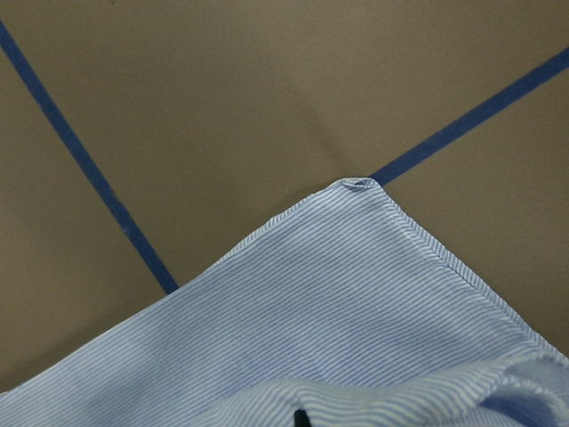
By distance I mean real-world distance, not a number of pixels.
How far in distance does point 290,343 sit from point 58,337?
0.16 metres

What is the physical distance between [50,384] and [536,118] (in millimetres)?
347

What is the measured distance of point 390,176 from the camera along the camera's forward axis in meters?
0.25

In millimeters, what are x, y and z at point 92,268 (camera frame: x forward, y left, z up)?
(270, 127, -37)

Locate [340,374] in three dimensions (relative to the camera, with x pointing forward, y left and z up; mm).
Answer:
(251, -34, -99)

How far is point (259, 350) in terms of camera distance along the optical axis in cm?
25.6

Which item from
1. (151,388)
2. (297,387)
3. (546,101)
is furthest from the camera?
(151,388)

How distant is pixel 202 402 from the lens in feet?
0.85

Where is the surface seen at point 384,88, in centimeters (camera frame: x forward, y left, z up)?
(24.4, -5.9, 7.3)

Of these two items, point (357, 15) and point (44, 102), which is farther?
point (44, 102)

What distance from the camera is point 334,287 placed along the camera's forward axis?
0.25 metres

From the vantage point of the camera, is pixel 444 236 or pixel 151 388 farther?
pixel 151 388

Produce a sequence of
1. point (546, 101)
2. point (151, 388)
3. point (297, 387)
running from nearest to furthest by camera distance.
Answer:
point (297, 387), point (546, 101), point (151, 388)

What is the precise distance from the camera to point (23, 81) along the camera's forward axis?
0.27m

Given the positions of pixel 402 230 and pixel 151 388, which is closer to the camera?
pixel 402 230

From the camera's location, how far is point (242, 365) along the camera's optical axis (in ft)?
0.84

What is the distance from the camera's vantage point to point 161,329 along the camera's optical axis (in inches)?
10.28

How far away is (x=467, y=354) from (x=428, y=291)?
43 mm

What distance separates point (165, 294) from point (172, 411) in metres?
0.07

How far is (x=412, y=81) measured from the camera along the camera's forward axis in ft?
0.79

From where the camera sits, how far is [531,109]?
0.773 feet

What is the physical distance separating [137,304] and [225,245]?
71 millimetres

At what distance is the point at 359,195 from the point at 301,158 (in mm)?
41
